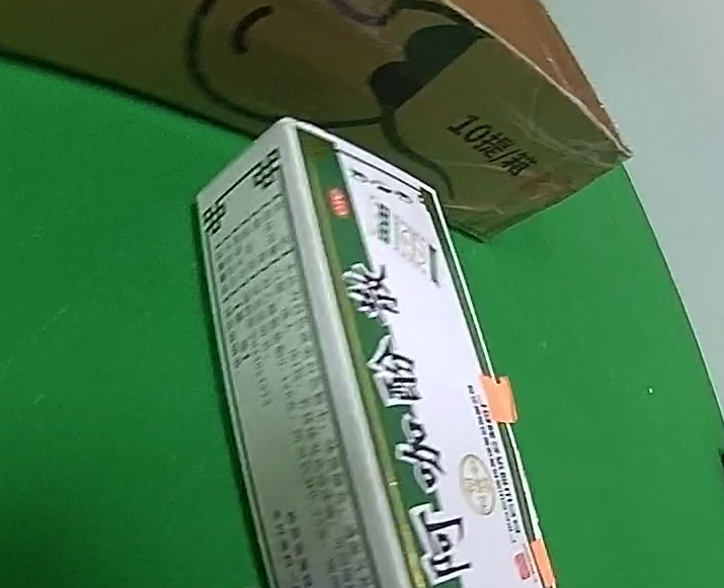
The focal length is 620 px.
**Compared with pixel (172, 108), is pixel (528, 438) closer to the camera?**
No.

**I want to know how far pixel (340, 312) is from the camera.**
0.12 m.

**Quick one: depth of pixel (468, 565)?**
0.11 m.

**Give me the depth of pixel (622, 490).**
0.28 m.

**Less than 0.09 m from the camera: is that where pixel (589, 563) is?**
No.

